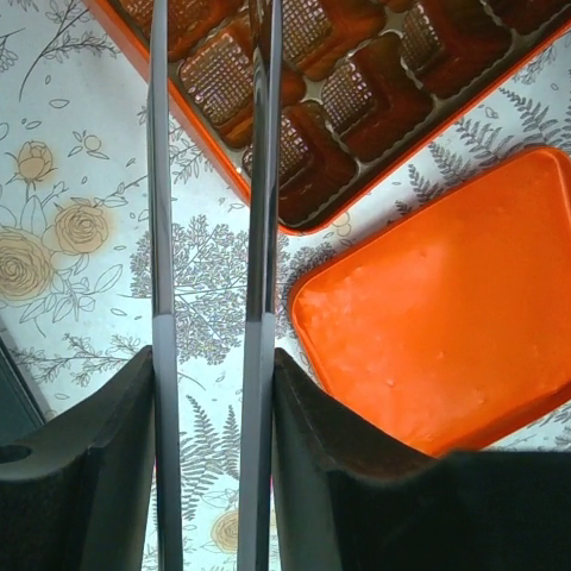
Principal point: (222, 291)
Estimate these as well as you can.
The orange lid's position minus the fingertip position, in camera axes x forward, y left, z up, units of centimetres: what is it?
(17.3, -14.6, 0.2)
